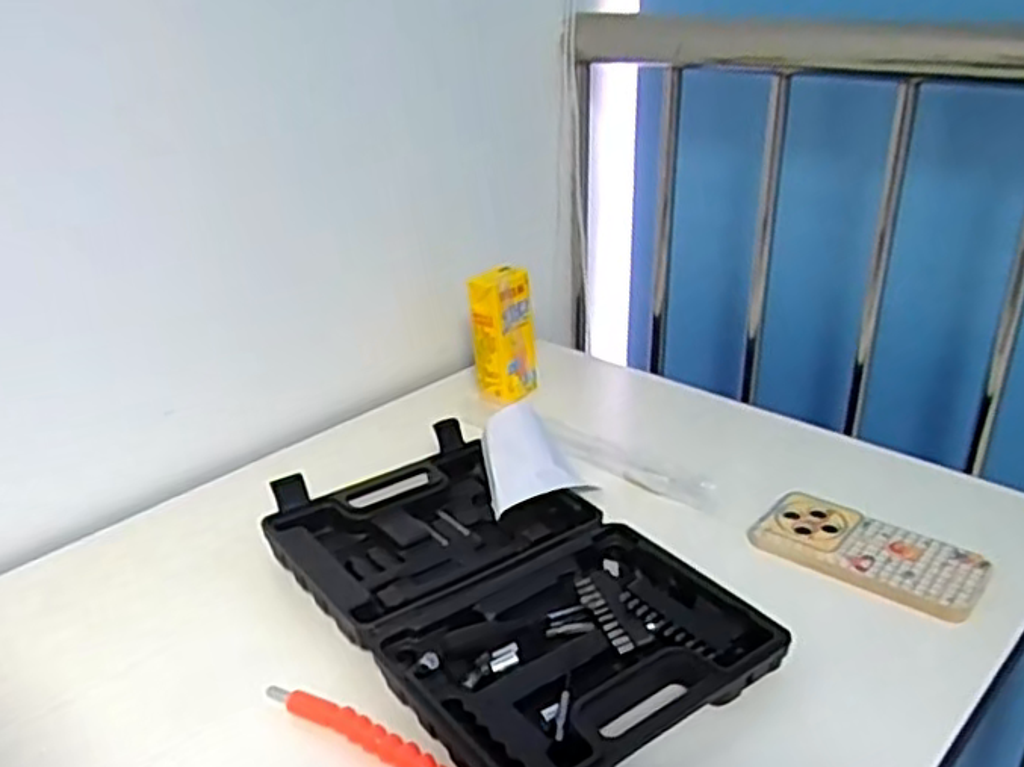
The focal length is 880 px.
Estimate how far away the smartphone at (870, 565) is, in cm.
63.8
